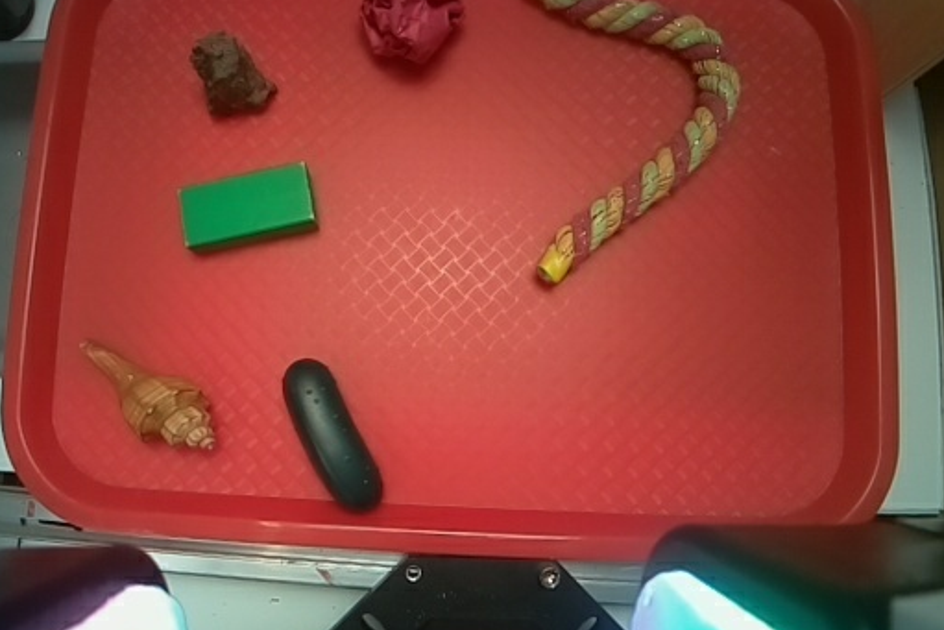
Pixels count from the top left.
Query: Jaw opening for the flat green block?
Result: 30 mm or so.
Query: Measure how far the red tray @ (789, 279) and the flat green block @ (250, 207) are from each other.
Result: 259 mm or so.
Query: The shell @ (154, 398) and the dark blue capsule @ (329, 433): distance?
Result: Somewhere around 76 mm.
Query: What's the as-the-crow-flies distance from the crumpled red cloth @ (411, 0) to the lumpy brown rock @ (231, 72)?
Result: About 87 mm apart.
Query: I need the length of the lumpy brown rock.
Result: My estimate is 39 mm.
Query: Could you tell me how long the flat green block is in the real world?
Result: Maybe 62 mm.
